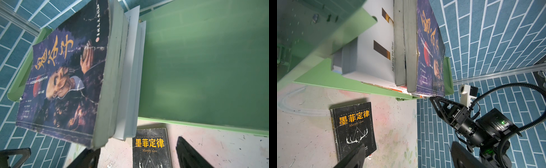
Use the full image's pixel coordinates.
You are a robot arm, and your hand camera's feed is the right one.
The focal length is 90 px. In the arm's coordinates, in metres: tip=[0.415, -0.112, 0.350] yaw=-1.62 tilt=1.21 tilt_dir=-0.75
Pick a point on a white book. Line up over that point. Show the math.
White book: pixel (377, 48)
Spot straight below the gripper: (297, 135)
Offset right in the picture ≈ -0.035 m (measured in the arm's xy plane; from this camera angle, the point appears right of the landing spot)
Offset up in the picture ≈ 0.095 m
Picture right, in the arm's axes = (cos(yaw), sin(yaw)) = (cos(-1.62), sin(-1.62)) = (-0.049, -0.999)
Picture up, in the arm's axes = (-sin(yaw), cos(yaw)) = (0.999, -0.049)
Move = offset right * picture right + offset up * picture up = -0.035 * (-0.049, -0.999) + 0.095 * (0.999, -0.049) = (0.097, 0.030) m
New position = tip + move = (0.415, -0.112) + (0.097, 0.030) = (0.512, -0.082) m
Distance to move = sqrt(0.097^2 + 0.030^2) = 0.102 m
Lined up before moving (within 0.02 m)? 0.102 >= 0.02, so no
